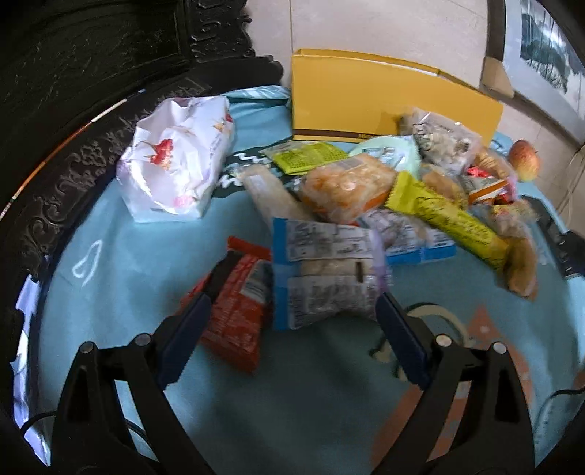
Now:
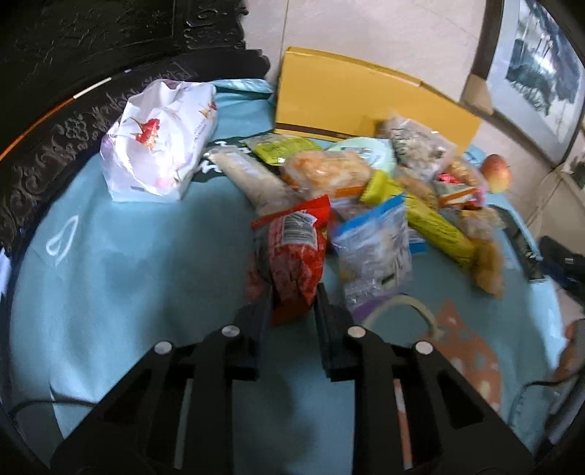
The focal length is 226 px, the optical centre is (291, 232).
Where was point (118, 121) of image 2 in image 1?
[130, 146]
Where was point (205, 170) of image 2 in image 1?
[225, 185]
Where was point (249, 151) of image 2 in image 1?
[269, 161]
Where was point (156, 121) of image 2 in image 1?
[169, 141]
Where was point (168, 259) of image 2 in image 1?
[190, 278]
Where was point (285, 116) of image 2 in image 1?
[303, 121]
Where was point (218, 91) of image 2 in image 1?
[234, 102]
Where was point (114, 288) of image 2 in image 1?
[139, 308]
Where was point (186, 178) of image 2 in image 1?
[205, 195]
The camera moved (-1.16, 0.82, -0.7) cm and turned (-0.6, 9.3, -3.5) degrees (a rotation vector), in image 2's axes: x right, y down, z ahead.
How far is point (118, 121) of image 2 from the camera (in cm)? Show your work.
In image 1: (130, 146)
Lens distortion: too large to triangulate
Depth: about 13.6 cm
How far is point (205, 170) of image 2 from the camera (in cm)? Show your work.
In image 1: (225, 185)
Lens distortion: too large to triangulate
Depth: about 22.3 cm
